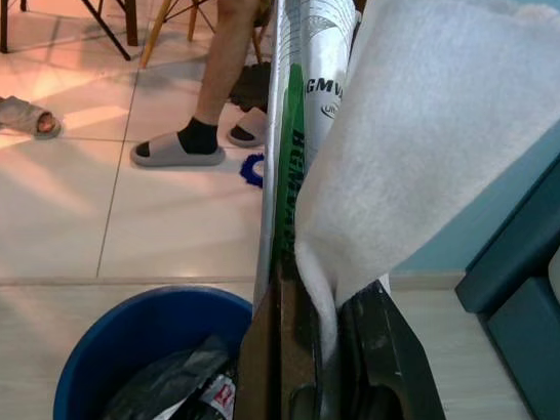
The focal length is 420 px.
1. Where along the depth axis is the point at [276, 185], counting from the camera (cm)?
Approximately 11.6 centimetres.
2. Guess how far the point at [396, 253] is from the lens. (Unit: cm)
Close to 6.8 centimetres.
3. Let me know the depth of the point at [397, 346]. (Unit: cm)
Depth: 6.9 centimetres.
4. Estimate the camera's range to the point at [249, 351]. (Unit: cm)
Roughly 7.0 centimetres from the viewpoint.
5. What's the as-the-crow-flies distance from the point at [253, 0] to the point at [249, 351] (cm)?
Estimated: 109.8 centimetres.
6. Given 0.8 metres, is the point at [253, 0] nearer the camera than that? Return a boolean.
false
